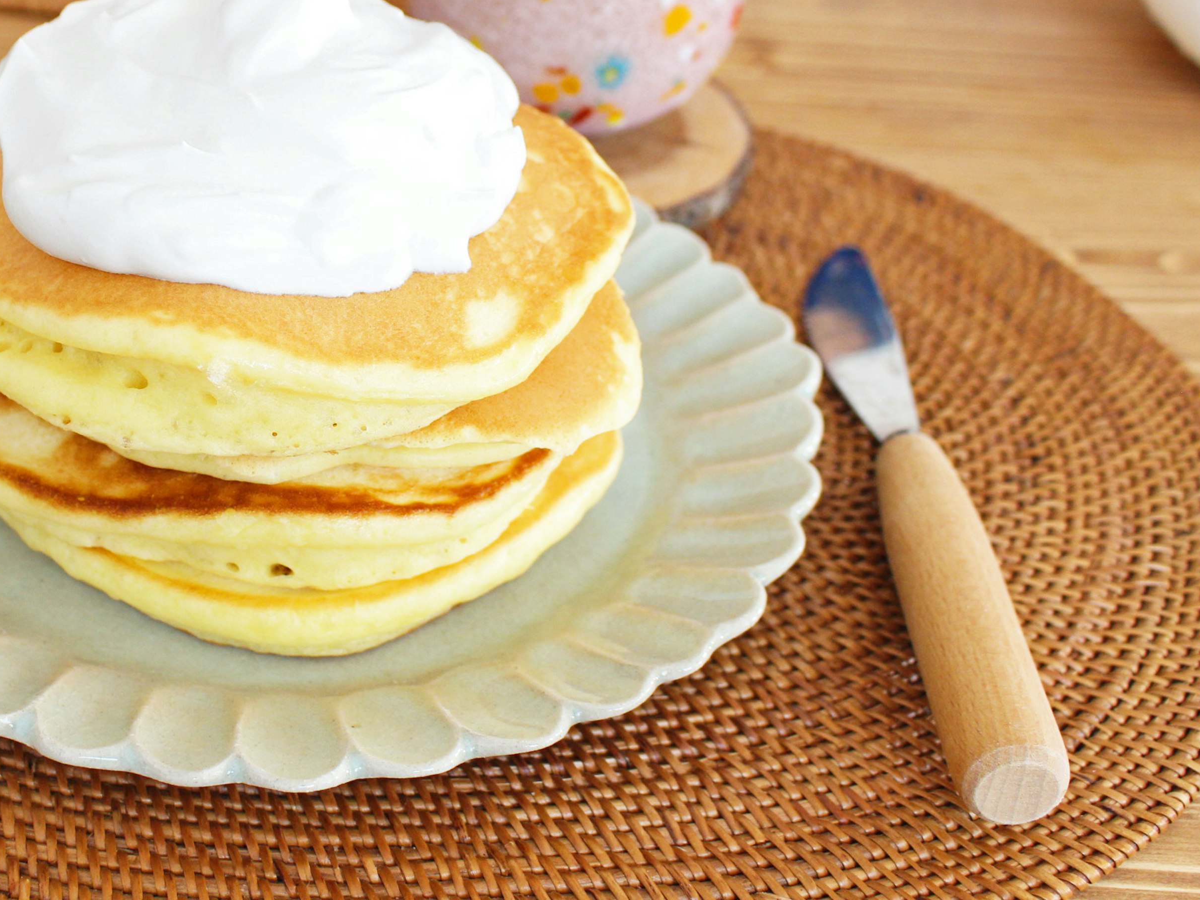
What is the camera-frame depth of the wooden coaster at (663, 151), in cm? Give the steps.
Opposite edges: (628, 190), (752, 131)
Actual size parallel to the image plane ≈ 3.7 cm
Size in pixels = √((752 − 628)² + (190 − 131)²) = 137 px
Focal length ≈ 3190 px
Depth = focal length × actual size ÷ size in pixels = 3190 × 3.7 ÷ 137 = 86.2 cm
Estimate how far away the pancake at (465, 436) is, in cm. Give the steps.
Opposite edges: (130, 459), (620, 289)
Actual size parallel to the image plane ≈ 11.2 cm
Size in pixels = √((620 − 130)² + (459 − 289)²) = 519 px
Depth = focal length × actual size ÷ size in pixels = 3190 × 11.2 ÷ 519 = 68.8 cm
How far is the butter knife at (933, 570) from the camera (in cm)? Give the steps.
Opposite edges: (839, 250), (1027, 820)
Actual size parallel to the image plane ≈ 13.2 cm
Size in pixels = √((1027 − 839)² + (820 − 250)²) = 600 px
Depth = focal length × actual size ÷ size in pixels = 3190 × 13.2 ÷ 600 = 70.2 cm
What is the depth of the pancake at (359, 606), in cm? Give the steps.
Opposite edges: (21, 535), (621, 439)
Actual size parallel to the image plane ≈ 13.2 cm
Size in pixels = √((621 − 21)² + (535 − 439)²) = 608 px
Depth = focal length × actual size ÷ size in pixels = 3190 × 13.2 ÷ 608 = 69.3 cm
